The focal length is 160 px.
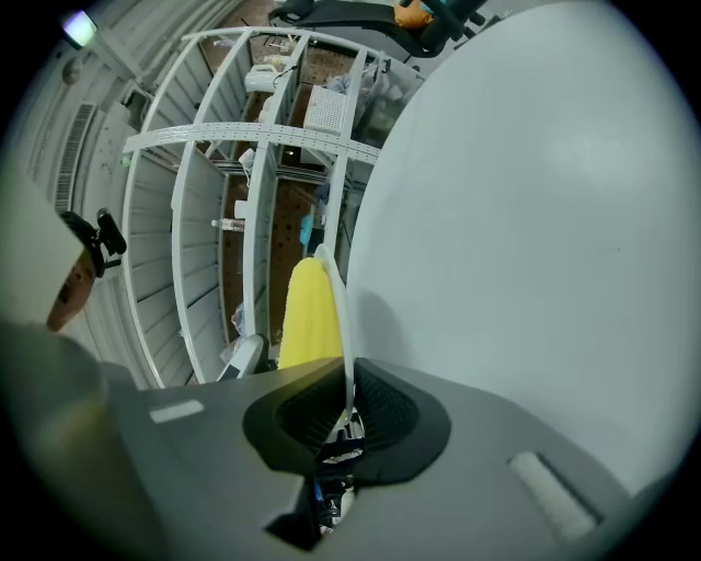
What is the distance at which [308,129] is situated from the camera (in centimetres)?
66.3

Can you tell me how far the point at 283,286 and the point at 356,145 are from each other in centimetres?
121.4

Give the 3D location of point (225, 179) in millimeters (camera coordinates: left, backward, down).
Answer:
(998, -998, -776)

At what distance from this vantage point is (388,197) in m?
0.183

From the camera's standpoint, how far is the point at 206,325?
3.066ft

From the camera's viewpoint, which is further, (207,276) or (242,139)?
(207,276)

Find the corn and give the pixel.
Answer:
(308, 319)

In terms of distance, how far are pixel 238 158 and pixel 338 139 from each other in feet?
3.097

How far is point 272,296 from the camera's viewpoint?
1.391m

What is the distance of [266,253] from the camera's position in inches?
49.42

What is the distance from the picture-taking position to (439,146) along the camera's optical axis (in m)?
0.106

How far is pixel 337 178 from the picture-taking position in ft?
2.579

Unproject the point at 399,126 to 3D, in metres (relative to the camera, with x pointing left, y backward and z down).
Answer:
(-0.058, -0.158, -0.186)

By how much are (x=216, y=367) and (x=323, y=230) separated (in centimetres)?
137.0

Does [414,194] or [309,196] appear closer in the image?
[414,194]

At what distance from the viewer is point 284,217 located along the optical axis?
1290mm

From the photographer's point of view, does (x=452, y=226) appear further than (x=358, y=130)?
No

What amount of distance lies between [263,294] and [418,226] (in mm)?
1351
